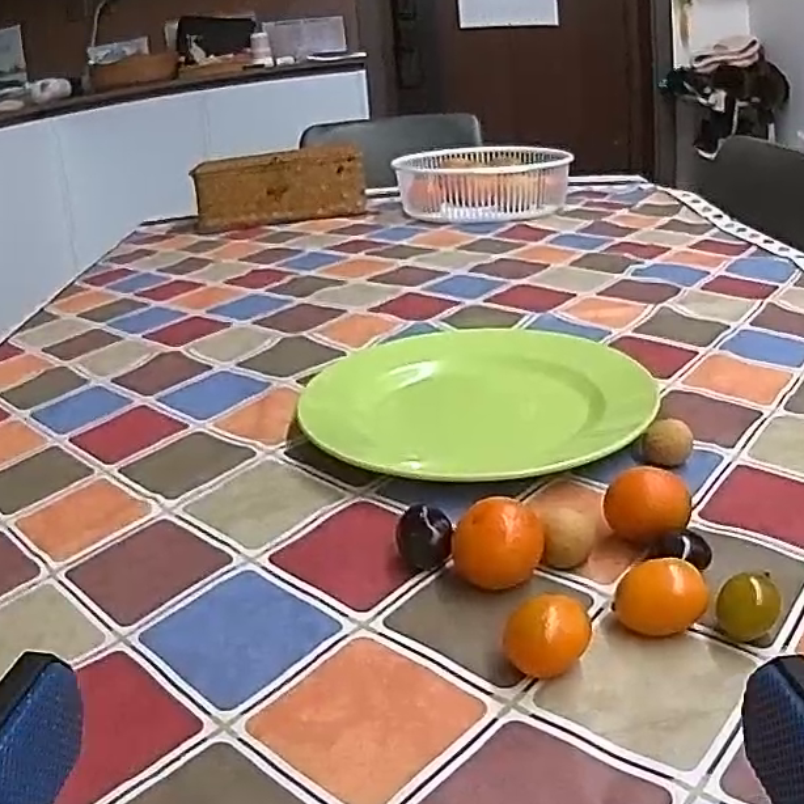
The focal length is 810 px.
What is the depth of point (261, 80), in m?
2.026
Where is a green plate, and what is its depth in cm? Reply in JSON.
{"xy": [461, 401], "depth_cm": 51.7}
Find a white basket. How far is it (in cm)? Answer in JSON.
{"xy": [475, 182], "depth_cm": 105.2}
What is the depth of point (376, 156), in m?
1.486
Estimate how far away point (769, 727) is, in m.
0.098
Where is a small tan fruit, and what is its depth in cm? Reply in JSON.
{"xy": [665, 443], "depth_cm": 42.4}
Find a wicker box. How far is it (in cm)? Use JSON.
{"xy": [316, 182], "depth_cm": 114.5}
